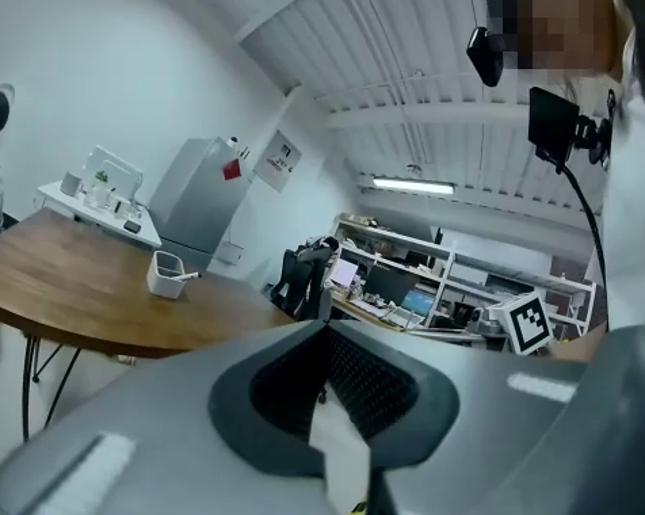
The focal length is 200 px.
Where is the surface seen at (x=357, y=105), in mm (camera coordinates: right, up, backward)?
(438, 1860, -2061)

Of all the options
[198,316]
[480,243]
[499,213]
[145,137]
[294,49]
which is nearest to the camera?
[198,316]

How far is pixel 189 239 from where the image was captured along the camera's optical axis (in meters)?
1.391

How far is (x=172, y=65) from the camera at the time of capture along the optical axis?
107.2cm

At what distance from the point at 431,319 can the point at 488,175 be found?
2.043 m

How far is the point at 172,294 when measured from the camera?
0.506m

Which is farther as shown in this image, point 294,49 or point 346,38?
point 294,49

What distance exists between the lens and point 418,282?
2.646 meters

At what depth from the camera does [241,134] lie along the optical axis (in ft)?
6.106

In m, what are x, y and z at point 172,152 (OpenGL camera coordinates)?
(-1.369, 0.904, -1.435)

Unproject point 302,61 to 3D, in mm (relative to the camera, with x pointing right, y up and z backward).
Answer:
(-221, 2169, -1644)

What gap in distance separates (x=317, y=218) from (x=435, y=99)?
2.310 meters

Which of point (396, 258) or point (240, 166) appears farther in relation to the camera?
point (396, 258)

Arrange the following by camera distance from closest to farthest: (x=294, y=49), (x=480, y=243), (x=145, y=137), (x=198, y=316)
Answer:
(x=198, y=316) → (x=145, y=137) → (x=294, y=49) → (x=480, y=243)

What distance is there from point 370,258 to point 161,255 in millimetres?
3038

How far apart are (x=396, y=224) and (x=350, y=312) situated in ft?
9.141

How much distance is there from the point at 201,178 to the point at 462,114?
92.24 inches

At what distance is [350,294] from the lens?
2383mm

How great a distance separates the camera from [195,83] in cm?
129.9

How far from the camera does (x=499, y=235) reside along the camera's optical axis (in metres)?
2.677

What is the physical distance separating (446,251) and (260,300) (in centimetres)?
259.7

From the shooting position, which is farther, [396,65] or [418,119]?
[418,119]

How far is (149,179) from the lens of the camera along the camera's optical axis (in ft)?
4.507
